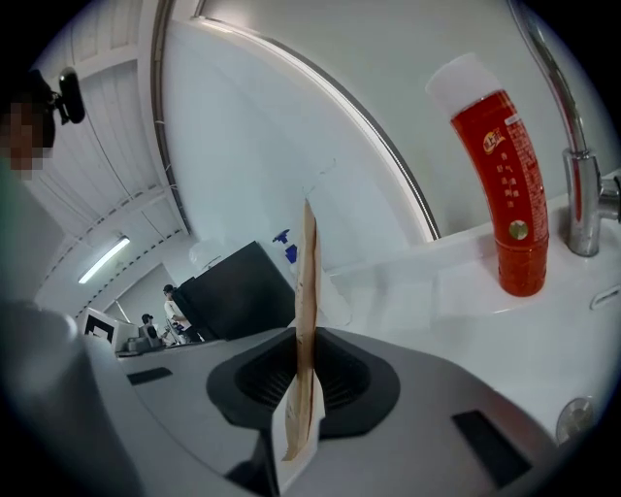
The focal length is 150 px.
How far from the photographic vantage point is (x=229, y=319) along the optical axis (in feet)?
1.591

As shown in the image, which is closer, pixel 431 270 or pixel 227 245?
pixel 431 270

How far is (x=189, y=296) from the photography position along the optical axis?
1.409ft

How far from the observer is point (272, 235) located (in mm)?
504

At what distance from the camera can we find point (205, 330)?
0.431 meters

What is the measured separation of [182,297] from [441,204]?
32.28 inches

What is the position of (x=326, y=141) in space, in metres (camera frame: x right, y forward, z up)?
(0.029, 0.214, 0.189)

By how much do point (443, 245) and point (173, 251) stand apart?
152.96 inches

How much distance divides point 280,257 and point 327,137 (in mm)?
427

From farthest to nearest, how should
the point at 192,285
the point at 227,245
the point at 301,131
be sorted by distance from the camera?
the point at 227,245 → the point at 192,285 → the point at 301,131

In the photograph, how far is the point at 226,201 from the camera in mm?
608

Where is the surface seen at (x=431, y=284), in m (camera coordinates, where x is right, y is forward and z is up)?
(0.182, 0.181, -0.049)

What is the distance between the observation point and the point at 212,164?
513 mm

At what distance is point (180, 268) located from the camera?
99.34 inches

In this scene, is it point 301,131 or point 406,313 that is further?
point 301,131

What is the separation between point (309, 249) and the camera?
3.90 inches

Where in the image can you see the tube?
[506,189]

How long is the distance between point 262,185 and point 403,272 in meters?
0.403
